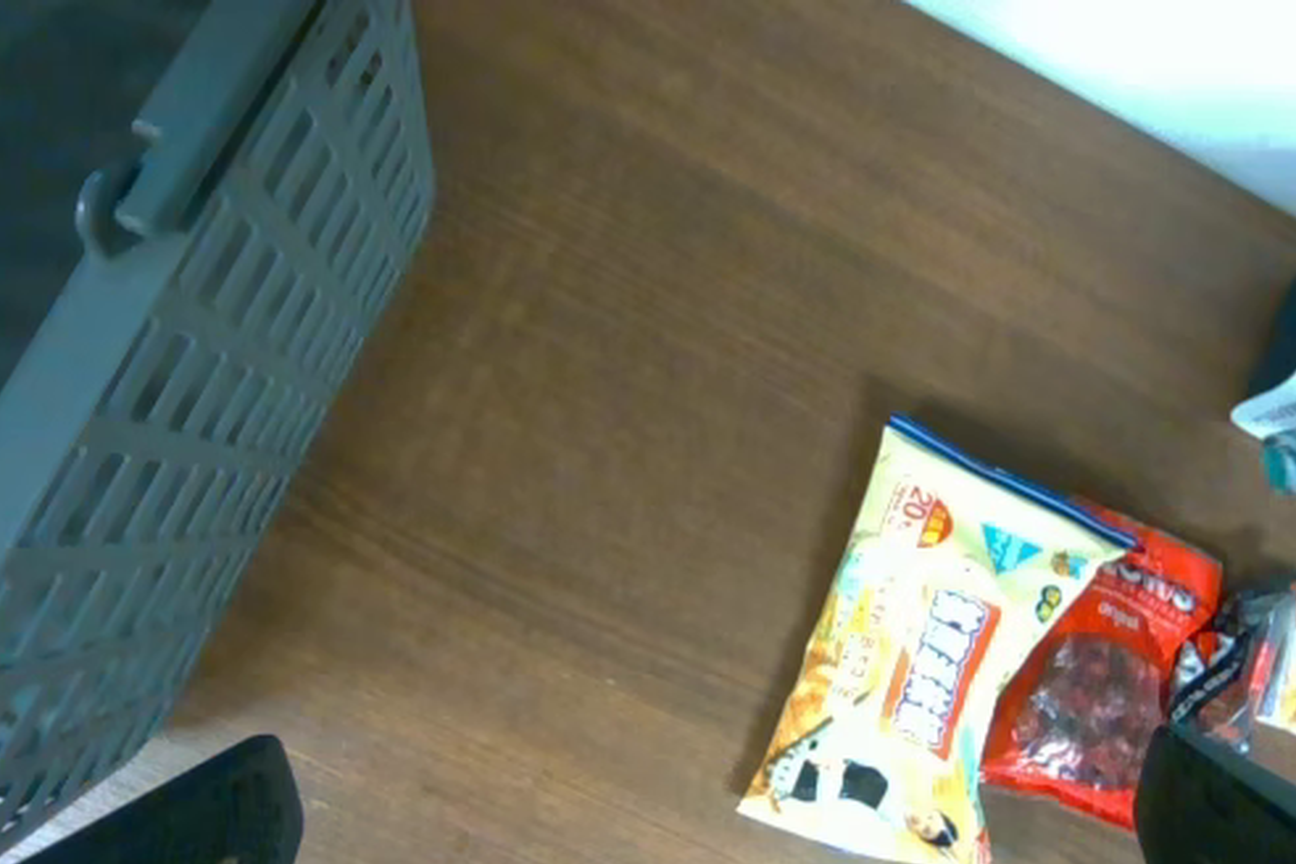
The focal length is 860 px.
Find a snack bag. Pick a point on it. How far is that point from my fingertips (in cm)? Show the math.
Where the fingertips would meet: pixel (717, 779), depth ≈ 9.5 cm
Snack bag: pixel (975, 551), depth ≈ 43.3 cm
Ahead = object depth - fingertip depth = 43.3 - 9.5 = 33.8 cm
Right of the fingertips ≈ 12.7 cm
Down from the fingertips ≈ 0.4 cm
Straight-line distance = √(ahead² + right² + down²) = √(33.8² + 12.7² + 0.4²) = 36.1 cm
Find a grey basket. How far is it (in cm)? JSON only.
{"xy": [75, 541], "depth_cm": 23.4}
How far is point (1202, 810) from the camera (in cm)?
8.3
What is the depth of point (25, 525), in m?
0.205
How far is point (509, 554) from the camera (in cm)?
44.8
